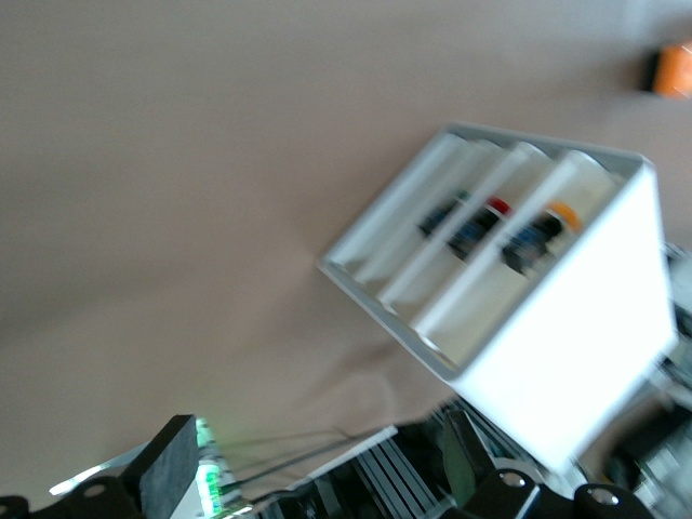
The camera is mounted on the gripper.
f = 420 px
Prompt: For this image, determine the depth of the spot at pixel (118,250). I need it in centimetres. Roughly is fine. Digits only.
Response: 47

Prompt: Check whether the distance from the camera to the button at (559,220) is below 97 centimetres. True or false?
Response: True

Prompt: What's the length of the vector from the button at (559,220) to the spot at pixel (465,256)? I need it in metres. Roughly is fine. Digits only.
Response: 0.10

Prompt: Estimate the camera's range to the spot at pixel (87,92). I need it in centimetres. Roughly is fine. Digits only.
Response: 40

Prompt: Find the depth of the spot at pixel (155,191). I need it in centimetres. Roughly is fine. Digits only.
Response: 46

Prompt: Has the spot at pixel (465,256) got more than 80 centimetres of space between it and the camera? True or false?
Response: False

